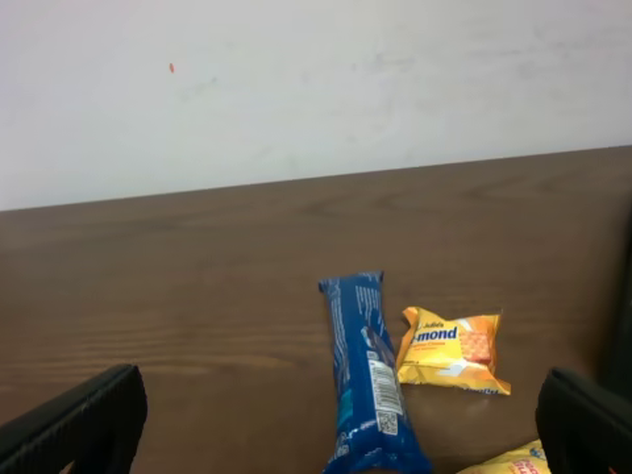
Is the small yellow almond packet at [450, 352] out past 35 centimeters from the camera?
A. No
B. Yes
A.
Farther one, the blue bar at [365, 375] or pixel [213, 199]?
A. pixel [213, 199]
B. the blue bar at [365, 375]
A.
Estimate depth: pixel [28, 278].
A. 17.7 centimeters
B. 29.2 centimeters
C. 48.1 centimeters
C.
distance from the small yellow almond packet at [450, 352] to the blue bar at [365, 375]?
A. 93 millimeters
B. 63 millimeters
B.
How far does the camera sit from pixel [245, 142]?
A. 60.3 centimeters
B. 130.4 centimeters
A.
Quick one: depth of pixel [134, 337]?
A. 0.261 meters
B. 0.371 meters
B.
